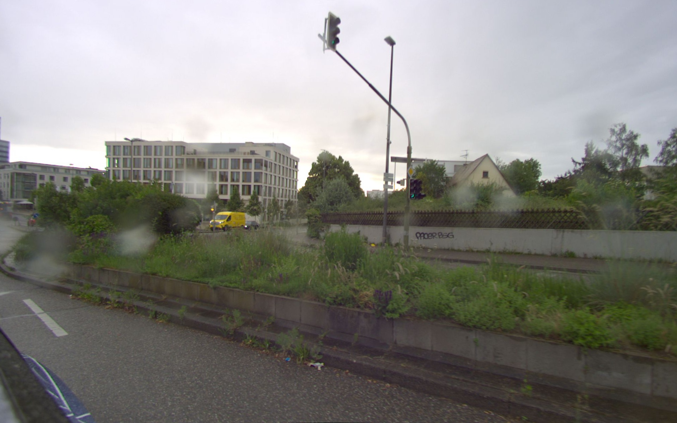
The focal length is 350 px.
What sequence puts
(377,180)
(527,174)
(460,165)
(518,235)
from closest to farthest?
1. (518,235)
2. (377,180)
3. (527,174)
4. (460,165)

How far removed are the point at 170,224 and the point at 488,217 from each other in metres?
12.2

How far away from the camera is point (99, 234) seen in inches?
374

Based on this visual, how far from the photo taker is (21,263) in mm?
10104

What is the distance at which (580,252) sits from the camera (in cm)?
1208

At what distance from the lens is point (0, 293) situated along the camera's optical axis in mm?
6985

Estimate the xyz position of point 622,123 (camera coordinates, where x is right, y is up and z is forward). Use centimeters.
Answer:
(4640, 1357, 5636)

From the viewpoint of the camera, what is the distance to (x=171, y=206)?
9.81m

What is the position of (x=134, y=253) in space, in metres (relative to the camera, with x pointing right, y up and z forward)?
(-4.43, -0.93, 7.84)

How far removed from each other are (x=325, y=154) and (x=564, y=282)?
40900 mm

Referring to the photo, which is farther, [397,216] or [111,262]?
[397,216]

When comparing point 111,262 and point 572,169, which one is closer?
point 111,262

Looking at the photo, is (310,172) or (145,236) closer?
(145,236)

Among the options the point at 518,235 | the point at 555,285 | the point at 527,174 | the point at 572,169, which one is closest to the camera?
the point at 555,285

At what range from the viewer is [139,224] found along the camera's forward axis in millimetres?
9791

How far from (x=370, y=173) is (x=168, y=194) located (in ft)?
31.4

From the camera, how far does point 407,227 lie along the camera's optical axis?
1707 centimetres

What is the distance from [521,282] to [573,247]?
2.16 metres

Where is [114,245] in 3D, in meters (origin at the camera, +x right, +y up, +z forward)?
(-5.28, -0.83, 8.49)

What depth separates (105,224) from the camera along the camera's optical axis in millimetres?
9886

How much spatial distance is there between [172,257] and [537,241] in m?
12.3

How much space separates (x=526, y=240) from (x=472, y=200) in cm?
468

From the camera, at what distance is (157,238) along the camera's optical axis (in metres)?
8.80
